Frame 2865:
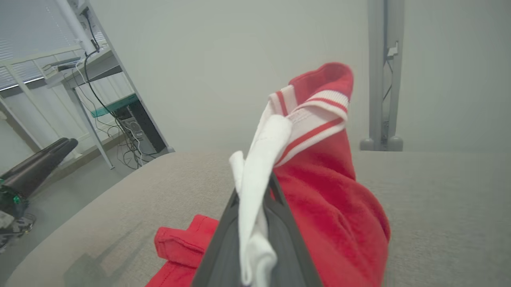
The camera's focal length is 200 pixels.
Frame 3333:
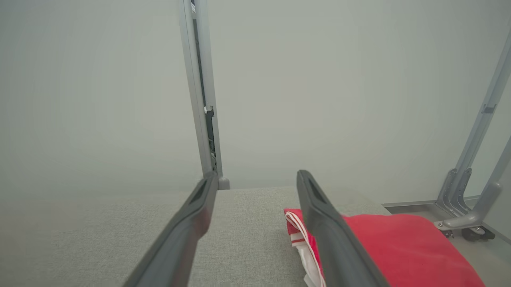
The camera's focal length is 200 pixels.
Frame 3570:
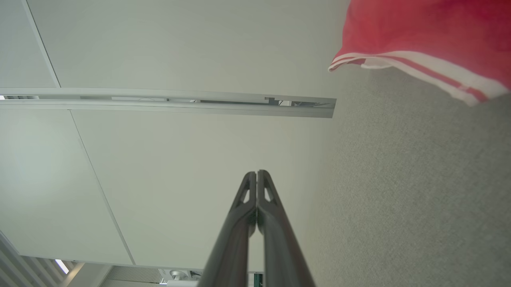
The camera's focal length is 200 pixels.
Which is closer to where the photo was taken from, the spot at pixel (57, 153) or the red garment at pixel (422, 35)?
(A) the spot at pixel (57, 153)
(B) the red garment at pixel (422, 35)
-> B
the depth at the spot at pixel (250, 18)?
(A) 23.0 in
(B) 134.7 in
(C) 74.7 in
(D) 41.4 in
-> A
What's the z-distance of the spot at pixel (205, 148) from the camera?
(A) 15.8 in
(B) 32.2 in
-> B
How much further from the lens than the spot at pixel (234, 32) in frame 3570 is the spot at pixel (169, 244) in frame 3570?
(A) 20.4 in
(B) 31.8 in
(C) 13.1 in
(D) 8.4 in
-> A
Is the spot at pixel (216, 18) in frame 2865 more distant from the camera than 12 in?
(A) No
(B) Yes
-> B
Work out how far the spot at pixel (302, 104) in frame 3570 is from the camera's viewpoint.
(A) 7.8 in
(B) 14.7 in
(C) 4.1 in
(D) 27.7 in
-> D
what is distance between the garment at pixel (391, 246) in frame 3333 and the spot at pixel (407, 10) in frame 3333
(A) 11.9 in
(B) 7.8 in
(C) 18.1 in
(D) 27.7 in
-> D
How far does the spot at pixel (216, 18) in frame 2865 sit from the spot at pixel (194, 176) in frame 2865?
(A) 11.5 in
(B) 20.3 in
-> B
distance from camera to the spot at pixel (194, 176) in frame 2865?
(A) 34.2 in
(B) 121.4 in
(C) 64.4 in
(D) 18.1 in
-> D
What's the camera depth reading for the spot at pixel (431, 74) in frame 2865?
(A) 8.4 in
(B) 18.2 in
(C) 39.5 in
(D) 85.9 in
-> B
